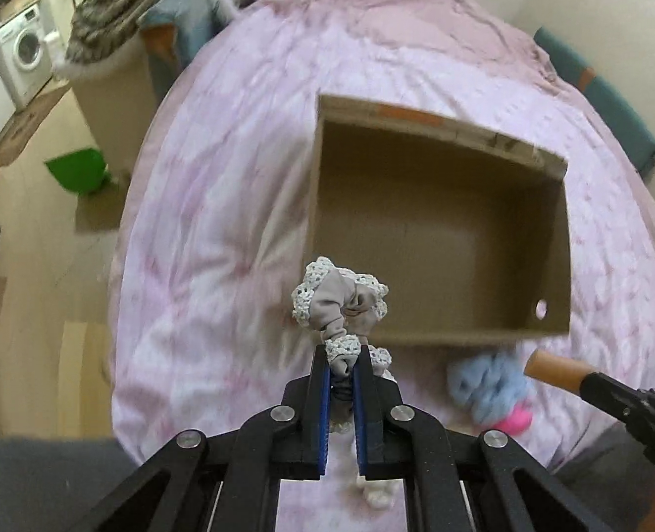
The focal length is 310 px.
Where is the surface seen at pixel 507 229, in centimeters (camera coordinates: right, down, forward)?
(24.2, -5.1, 36.0)

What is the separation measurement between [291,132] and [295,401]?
0.419 metres

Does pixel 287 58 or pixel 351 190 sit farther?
pixel 287 58

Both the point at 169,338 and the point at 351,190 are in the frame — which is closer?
the point at 169,338

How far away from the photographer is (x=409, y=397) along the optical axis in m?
0.288

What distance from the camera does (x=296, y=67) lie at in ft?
1.654

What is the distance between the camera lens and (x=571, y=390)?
133 mm

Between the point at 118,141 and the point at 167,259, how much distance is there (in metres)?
0.689

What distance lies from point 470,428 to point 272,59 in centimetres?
67.7

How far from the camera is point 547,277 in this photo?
292mm

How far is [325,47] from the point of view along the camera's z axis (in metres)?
0.583

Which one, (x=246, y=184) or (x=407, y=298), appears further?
(x=246, y=184)

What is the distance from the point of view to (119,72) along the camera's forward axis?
1.553 feet

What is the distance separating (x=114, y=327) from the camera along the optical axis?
0.278 metres

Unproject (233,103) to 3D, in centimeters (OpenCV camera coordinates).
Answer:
(-14.5, -25.0, 40.5)

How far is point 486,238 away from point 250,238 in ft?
0.969

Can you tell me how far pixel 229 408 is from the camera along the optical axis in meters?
0.263

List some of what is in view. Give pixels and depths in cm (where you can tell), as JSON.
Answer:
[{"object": "beige lace-trimmed scrunchie", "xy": [338, 305]}, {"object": "open cardboard box", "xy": [548, 253], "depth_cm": 29.2}, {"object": "green bin", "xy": [78, 173]}, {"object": "washing machine", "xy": [26, 50]}, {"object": "teal cushion", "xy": [606, 99]}]
